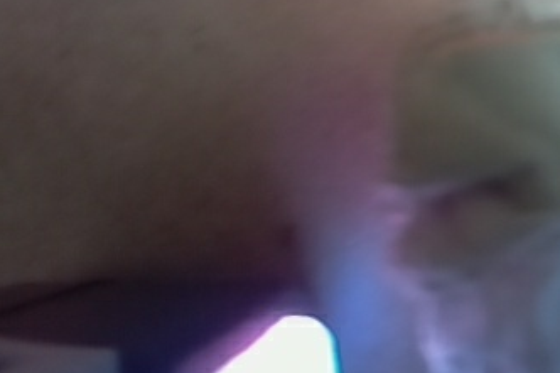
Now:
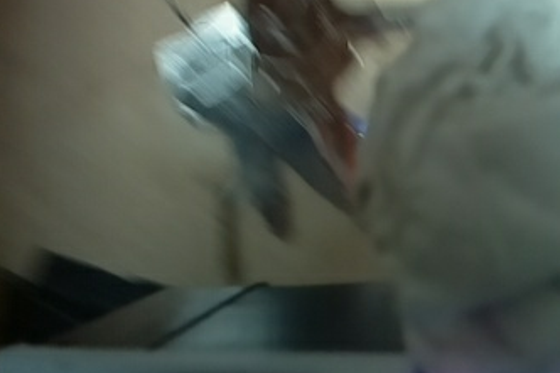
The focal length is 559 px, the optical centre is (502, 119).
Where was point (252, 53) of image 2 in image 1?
out of view
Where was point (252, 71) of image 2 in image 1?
out of view
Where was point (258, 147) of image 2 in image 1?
out of view
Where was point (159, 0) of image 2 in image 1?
out of view
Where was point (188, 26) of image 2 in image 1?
out of view
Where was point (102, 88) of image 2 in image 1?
out of view
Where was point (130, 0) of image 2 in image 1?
out of view
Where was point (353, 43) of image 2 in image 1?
out of view
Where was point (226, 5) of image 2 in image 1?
out of view
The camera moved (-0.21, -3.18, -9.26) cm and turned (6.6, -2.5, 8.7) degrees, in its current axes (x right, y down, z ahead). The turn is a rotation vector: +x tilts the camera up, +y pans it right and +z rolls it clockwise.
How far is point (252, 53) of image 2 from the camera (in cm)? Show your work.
Match in image 1: out of view, so can't triangulate
Depth by eye ≈ 13.1 cm
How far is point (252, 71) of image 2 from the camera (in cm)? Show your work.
Match in image 1: out of view, so can't triangulate
Depth by eye ≈ 13.2 cm
